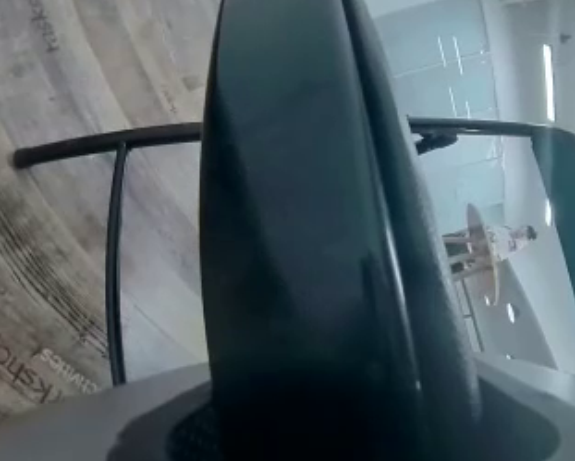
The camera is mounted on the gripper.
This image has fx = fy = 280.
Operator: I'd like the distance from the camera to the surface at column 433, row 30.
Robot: Around 3.465 meters.
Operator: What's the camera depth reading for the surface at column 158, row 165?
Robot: Around 0.517 meters.
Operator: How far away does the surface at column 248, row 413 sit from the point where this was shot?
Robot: Around 0.077 meters.
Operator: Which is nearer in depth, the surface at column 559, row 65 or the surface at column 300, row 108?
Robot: The surface at column 300, row 108.
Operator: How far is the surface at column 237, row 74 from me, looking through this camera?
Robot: Around 0.092 meters.
